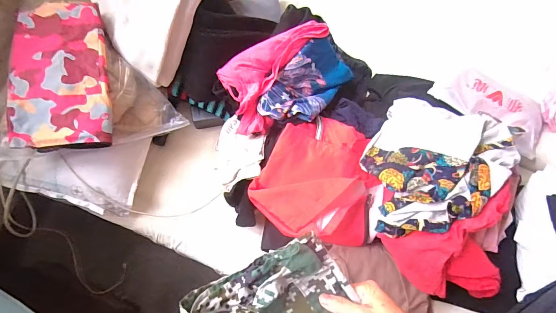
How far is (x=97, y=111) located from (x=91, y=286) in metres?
0.753

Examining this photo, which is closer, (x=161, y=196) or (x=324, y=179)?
(x=324, y=179)

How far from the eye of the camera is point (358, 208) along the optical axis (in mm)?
661

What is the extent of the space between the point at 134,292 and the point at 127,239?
187mm

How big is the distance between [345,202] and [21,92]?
683 mm

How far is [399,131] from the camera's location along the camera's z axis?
660 mm

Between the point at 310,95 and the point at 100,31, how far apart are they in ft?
1.566

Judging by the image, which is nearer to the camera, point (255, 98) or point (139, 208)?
point (255, 98)

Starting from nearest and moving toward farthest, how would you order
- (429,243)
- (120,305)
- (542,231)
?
(429,243) < (542,231) < (120,305)

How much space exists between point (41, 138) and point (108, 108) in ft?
0.450

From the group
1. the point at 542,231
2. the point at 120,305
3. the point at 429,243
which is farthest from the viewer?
the point at 120,305

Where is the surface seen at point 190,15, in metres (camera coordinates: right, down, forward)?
(-0.178, -0.286, 0.665)

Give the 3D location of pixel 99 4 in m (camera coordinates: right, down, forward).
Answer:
(-0.403, -0.343, 0.735)

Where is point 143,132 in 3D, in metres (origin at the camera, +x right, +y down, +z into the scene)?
(-0.306, -0.055, 0.744)

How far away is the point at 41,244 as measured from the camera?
118.5cm

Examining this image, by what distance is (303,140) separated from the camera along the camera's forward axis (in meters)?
0.662

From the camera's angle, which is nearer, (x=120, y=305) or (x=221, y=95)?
(x=221, y=95)

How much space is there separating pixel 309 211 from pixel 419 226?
0.205m

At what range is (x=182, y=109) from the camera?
2.804ft

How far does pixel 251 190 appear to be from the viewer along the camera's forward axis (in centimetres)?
64.8

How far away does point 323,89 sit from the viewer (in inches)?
30.04

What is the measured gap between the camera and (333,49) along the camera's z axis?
76.6 cm

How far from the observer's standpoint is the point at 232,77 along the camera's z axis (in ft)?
2.290
